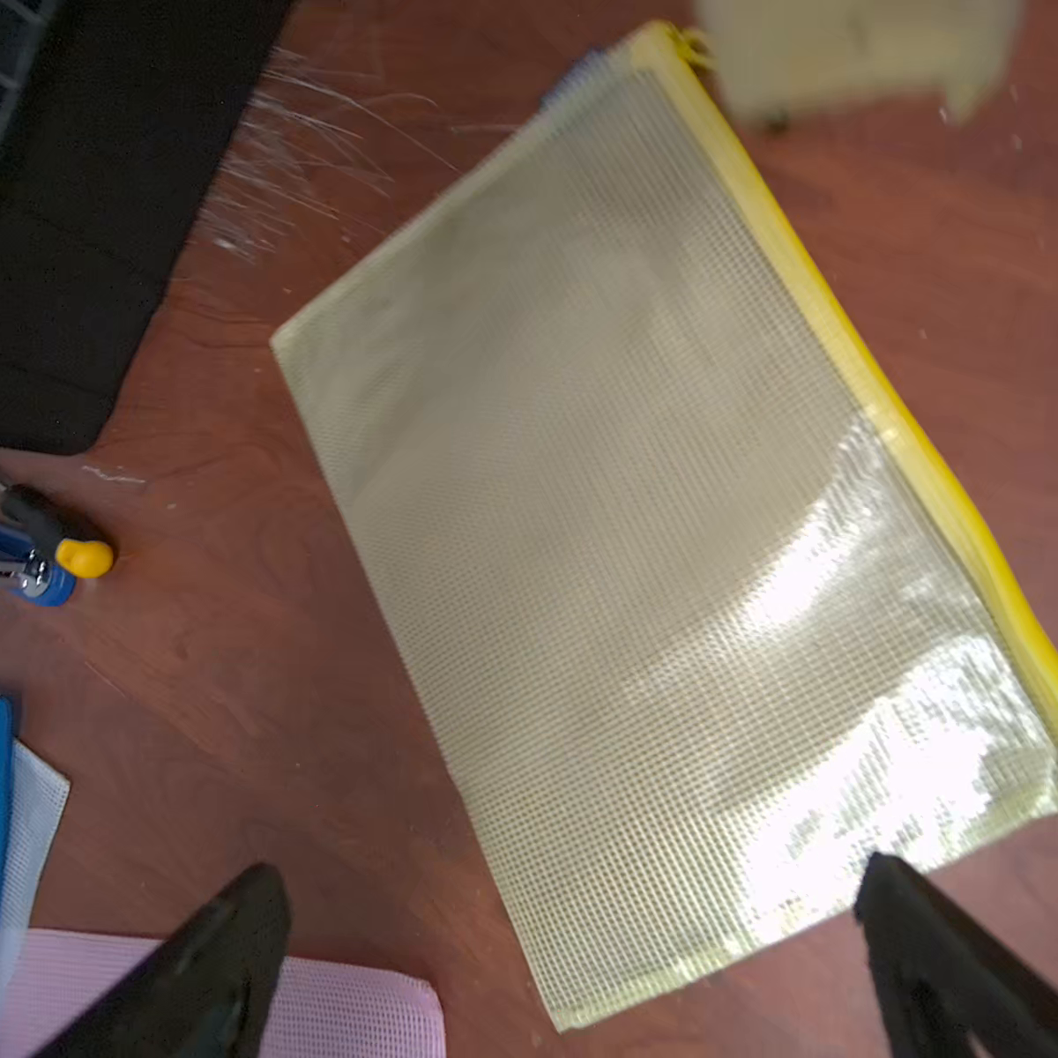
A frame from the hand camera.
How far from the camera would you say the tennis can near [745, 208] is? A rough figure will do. not found
